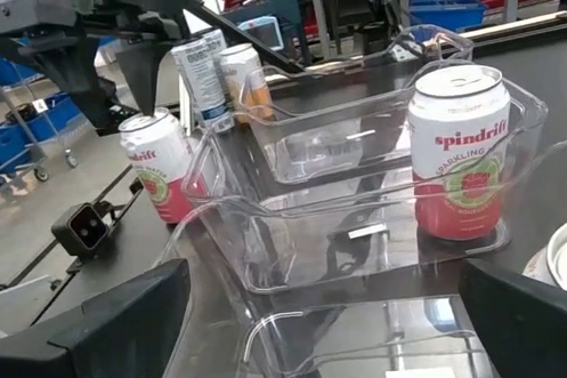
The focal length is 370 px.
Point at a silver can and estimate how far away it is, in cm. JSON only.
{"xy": [192, 56], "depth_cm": 55.3}
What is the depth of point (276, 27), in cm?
220.9
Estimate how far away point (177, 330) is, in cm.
9.8
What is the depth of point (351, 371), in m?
0.24
